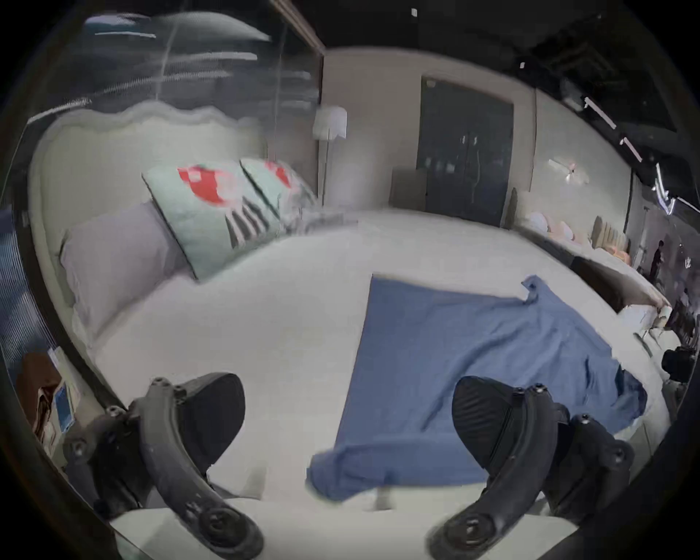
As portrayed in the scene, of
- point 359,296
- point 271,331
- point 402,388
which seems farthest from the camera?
point 359,296

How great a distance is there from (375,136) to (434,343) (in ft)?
9.507

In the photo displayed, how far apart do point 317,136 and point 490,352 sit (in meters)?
2.409

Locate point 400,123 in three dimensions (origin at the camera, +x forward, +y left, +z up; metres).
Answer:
(2.222, -0.667, 2.094)

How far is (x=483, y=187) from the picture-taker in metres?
2.405

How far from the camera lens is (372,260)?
1.896ft

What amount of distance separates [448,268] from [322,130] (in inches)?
80.91

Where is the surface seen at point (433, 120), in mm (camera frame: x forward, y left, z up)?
(2109, -1124, 2156)

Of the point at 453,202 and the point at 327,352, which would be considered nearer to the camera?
the point at 327,352

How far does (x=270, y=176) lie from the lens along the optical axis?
872 mm

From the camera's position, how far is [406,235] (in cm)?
83.4

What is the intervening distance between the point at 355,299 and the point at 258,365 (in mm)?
223

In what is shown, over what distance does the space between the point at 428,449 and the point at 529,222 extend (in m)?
3.269

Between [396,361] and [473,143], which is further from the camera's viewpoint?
[473,143]

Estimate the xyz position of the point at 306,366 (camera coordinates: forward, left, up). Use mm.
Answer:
(264, 61, -119)

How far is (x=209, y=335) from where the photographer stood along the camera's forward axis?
0.290m

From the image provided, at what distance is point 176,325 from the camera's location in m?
0.293

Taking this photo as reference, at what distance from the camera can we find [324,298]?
41.1 cm

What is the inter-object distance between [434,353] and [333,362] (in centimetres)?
15.4

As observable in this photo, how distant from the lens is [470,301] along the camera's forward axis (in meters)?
0.415

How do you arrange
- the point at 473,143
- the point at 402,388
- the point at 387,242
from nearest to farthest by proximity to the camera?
the point at 402,388 → the point at 387,242 → the point at 473,143

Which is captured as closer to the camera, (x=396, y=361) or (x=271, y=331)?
(x=396, y=361)

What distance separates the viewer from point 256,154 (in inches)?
46.61
